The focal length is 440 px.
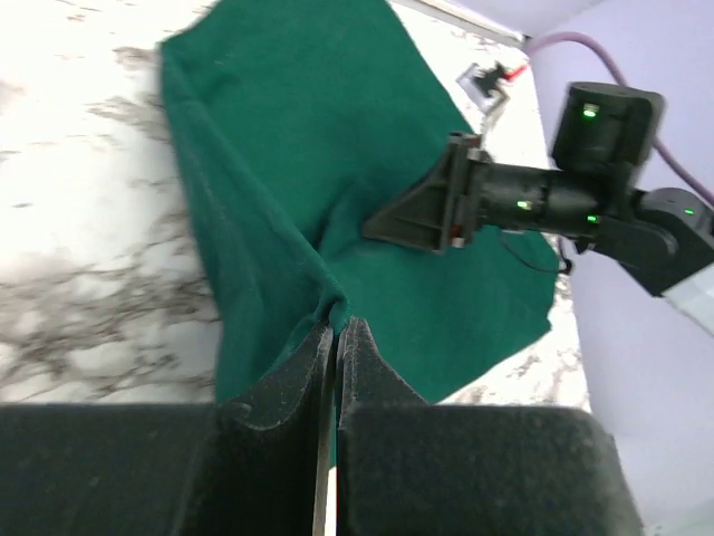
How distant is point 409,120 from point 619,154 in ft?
0.801

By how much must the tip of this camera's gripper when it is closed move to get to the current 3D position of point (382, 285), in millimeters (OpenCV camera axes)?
(26, -8, 253)

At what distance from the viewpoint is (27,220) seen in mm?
266

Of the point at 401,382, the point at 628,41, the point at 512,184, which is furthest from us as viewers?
the point at 628,41

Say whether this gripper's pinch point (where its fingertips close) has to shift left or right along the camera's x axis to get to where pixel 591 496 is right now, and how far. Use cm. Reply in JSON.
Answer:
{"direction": "right", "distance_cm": 2.3}

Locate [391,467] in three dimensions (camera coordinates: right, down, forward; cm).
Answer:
(0.2, 1.3, 3.0)

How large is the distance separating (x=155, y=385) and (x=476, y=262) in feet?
1.176

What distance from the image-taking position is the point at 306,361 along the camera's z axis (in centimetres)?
10.2

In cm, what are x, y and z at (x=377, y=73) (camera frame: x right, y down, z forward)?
(1.8, -22.4, 48.6)

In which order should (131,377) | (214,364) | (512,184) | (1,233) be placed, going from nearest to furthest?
(1,233) < (131,377) < (214,364) < (512,184)

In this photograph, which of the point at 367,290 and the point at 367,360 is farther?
the point at 367,290

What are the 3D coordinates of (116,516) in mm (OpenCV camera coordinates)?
(-16, 16, 28)

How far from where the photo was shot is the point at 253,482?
0.044 m

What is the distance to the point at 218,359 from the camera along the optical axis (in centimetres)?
32.9

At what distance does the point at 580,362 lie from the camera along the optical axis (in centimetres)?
76.8

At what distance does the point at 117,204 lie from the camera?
11.85 inches

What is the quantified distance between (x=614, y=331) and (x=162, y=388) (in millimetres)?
742

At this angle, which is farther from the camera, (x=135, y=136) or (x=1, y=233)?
(x=135, y=136)

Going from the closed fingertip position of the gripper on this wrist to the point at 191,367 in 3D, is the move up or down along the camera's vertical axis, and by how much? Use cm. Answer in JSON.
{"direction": "down", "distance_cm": 5.1}

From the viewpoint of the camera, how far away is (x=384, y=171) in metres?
0.477

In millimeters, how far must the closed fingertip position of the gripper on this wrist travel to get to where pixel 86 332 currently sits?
217

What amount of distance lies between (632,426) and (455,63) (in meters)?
0.686

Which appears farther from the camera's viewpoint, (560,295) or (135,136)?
(560,295)

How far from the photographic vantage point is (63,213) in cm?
27.9

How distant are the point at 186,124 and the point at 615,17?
2.378 ft

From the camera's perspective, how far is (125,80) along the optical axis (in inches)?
12.31

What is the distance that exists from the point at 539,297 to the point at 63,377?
0.621m
